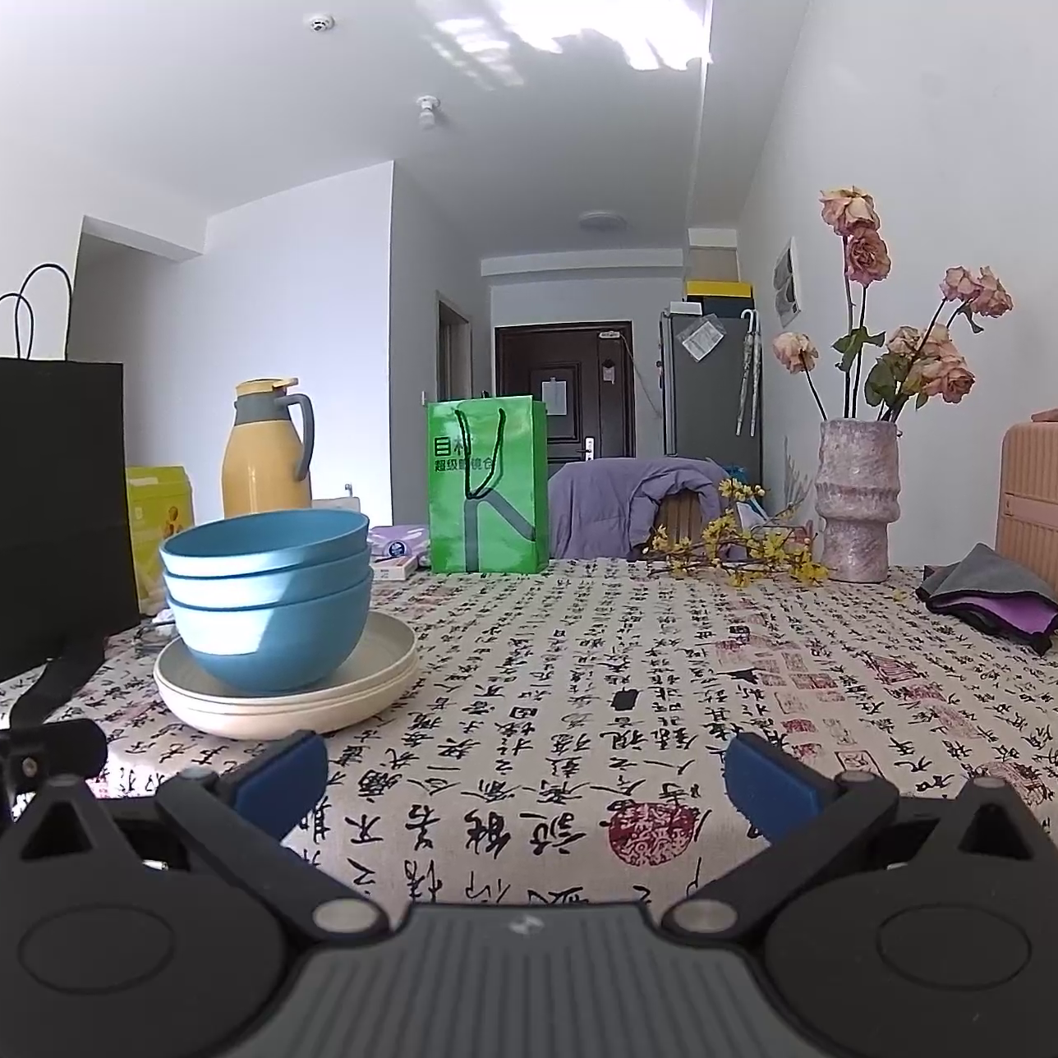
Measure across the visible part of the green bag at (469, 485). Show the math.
Actual size ≈ 18.0 cm
Edge pixels: (428, 487), (545, 484)
Apparent size = √((545 − 428)² + (487 − 484)²) = 117 px
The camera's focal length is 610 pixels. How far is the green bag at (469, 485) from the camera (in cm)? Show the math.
Depth = focal length × actual size ÷ apparent size = 610 × 18.0 ÷ 117 = 93.8 cm
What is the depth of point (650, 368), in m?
4.810
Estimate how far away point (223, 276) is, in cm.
304.6
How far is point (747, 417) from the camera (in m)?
3.176
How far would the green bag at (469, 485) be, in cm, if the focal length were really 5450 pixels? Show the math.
Depth = focal length × actual size ÷ apparent size = 5450 × 18.0 ÷ 117 = 838.5 cm
